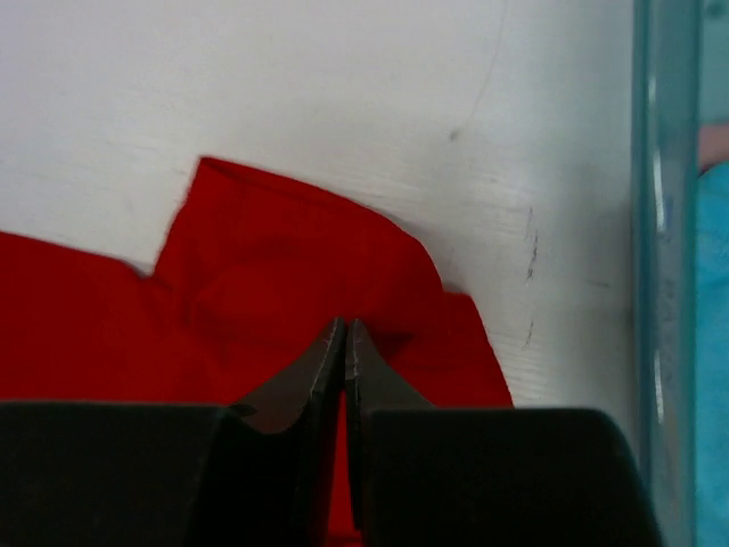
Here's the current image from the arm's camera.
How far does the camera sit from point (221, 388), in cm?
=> about 24.0 centimeters
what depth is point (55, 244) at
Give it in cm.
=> about 25.3 centimeters
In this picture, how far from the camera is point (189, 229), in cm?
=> about 23.4 centimeters
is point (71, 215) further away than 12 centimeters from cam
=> yes
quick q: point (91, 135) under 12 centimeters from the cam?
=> no
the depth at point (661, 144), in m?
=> about 0.189 meters
